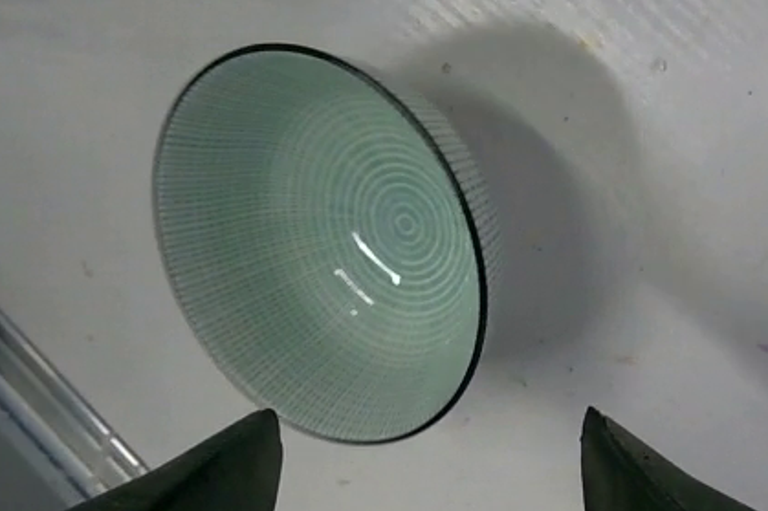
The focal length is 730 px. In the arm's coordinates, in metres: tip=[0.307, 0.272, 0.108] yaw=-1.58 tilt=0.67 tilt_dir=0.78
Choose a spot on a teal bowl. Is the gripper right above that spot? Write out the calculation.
Teal bowl: pixel (330, 233)
Where the gripper would land: (587, 291)
Error right in the image ≈ -0.084 m
Error up in the image ≈ 0.011 m
Image right, in the arm's axes = (cos(yaw), sin(yaw)) = (cos(-1.58), sin(-1.58)) = (-0.009, -1.000)
Image up, in the arm's axes = (-sin(yaw), cos(yaw)) = (1.000, -0.009)
Move = error right * image right + error up * image up = -0.084 * (-0.009, -1.000) + 0.011 * (1.000, -0.009) = (0.012, 0.084) m
Goal = tip + move = (0.307, 0.272) + (0.012, 0.084) = (0.319, 0.356) m
Distance to move = sqrt(0.012^2 + 0.084^2) = 0.085 m
Lined up (within 0.02 m)? 0.085 >= 0.02, so no
